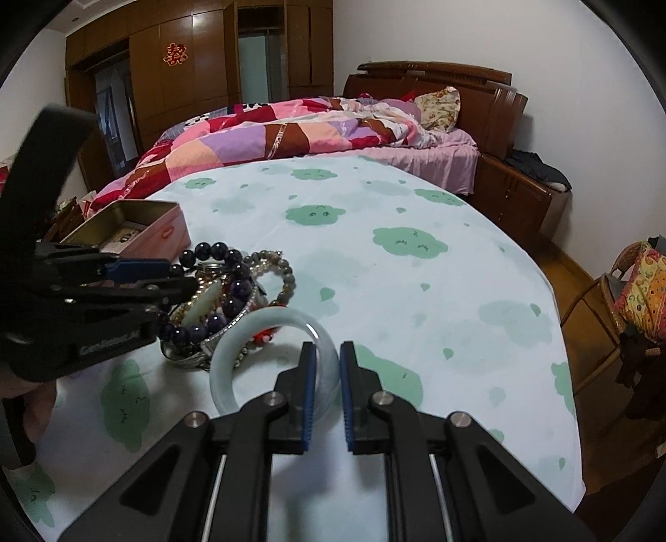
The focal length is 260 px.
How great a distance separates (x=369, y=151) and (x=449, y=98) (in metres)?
0.907

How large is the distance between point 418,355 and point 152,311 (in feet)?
0.485

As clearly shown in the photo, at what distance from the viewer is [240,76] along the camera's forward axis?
2129 millimetres

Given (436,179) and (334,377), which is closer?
(334,377)

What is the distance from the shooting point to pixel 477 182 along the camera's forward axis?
49.39 inches

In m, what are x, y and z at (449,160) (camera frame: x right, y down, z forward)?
(0.666, -0.663, 1.130)

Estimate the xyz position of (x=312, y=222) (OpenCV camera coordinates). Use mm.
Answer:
(-13, -65, 262)

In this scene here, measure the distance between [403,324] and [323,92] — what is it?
147.48 inches

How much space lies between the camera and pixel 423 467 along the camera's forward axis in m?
0.048

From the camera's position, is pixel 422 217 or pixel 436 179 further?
pixel 436 179

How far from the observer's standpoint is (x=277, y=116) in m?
1.052

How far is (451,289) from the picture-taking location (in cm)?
18.2

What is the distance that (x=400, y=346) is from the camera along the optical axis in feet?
0.493

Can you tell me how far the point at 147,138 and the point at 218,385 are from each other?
3.474m

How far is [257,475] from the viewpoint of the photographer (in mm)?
47

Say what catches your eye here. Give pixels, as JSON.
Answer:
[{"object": "pale jade bangle", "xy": [233, 355]}]

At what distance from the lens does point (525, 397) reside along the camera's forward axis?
0.107 m

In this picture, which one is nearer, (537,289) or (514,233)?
(537,289)
